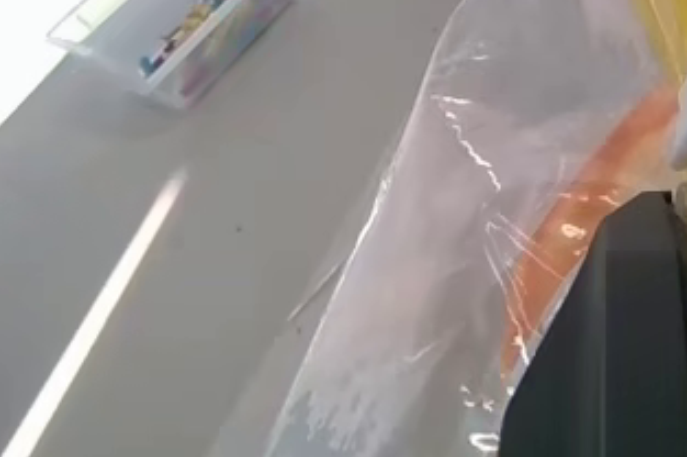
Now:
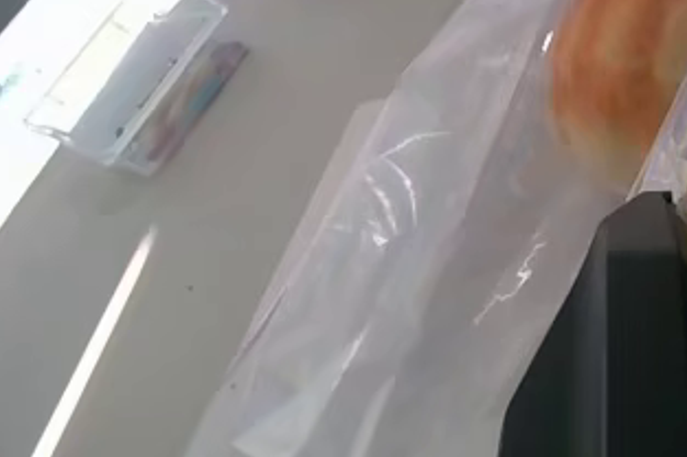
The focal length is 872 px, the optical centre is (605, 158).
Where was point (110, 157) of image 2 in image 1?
[146, 87]
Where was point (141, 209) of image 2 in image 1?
[170, 143]
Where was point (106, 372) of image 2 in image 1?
[137, 302]
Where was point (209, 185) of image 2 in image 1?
[252, 130]
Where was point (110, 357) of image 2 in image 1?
[141, 287]
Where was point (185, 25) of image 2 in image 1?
out of view
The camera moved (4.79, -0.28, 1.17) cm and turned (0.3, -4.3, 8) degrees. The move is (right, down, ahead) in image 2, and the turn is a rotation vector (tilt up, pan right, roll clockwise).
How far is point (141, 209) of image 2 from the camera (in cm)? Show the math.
In image 1: (170, 143)
Lens distortion: small
Without the rotation = (170, 143) rotated by (-0.3, 4.3, -8) degrees = (251, 202)
Disparity in x = 251 - 141 = 110 px
Pixels from centre = 251 - 605 = -354 px
Depth = (focal length · move right - pixels from centre · move ahead) / disparity = (872 · 4.79 - (-354) · 1.17) / 110 = (4176.88 - (-414.18)) / 110 = 4591.06 / 110 = 41.7 cm
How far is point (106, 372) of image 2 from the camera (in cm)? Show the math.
In image 1: (137, 302)
Lens distortion: small
Without the rotation = (137, 302) rotated by (-0.3, 4.3, -8) degrees = (241, 359)
Disparity in x = 241 - 106 = 135 px
Pixels from centre = 241 - 605 = -364 px
Depth = (focal length · move right - pixels from centre · move ahead) / disparity = (872 · 4.79 - (-364) · 1.17) / 135 = (4176.88 - (-425.88)) / 135 = 4602.76 / 135 = 34.1 cm
